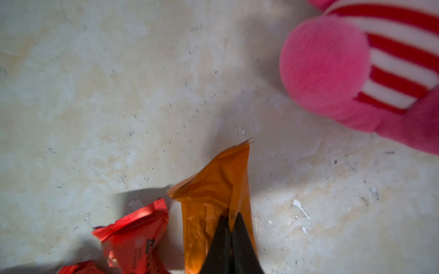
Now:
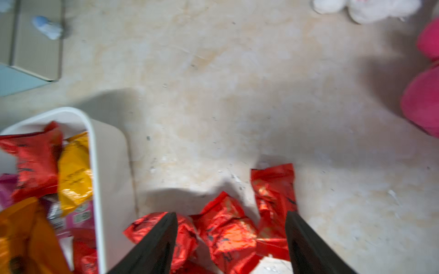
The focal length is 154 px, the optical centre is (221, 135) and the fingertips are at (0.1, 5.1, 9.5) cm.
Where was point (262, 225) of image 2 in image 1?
out of view
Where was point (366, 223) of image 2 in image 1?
[271, 249]
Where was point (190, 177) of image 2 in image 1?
[33, 246]
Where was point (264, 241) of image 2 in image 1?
out of view
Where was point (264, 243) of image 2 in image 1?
out of view
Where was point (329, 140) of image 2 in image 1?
[215, 150]
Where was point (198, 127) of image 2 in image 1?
[29, 169]
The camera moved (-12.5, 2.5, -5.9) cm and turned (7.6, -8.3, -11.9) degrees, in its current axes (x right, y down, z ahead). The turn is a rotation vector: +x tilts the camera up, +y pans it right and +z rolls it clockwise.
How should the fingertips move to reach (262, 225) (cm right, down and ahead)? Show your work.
In image 1: out of view, so can't triangulate
Depth by eye ≈ 16.3 cm
Right of the camera ≈ 4.3 cm
Down from the camera ≈ 9.0 cm
From the fingertips = (right, down, depth) − fingertips = (4.3, 9.0, 16.3) − (0.1, 5.1, 9.5) = (4.2, 3.9, 6.8) cm
Would the fingertips close on that exact spot? no
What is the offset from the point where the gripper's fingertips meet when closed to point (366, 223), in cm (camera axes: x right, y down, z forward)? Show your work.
In image 1: (271, 249)
Lens distortion: small
Corrected for the turn = (271, 249) rotated by (-7.6, 8.3, 11.9) degrees = (273, 304)
Shift in x = 273 − 366 = -93 px
Pixels from centre = 273 − 221 = 52 px
Depth = (focal length × move right − pixels from centre × move ahead) / shift = (154 × (-12.5) − 52 × (-5.9)) / (-93) = (-1925 − (-306.8)) / (-93) = -1618.2 / (-93) = 17.4 cm
Right of the camera ≈ 16.4 cm
Down from the camera ≈ 9.4 cm
From the fingertips = (right, down, depth) − fingertips = (16.4, 9.4, 17.4) − (0.1, 5.1, 9.5) = (16.3, 4.3, 7.9) cm
Would the fingertips close on that exact spot? no
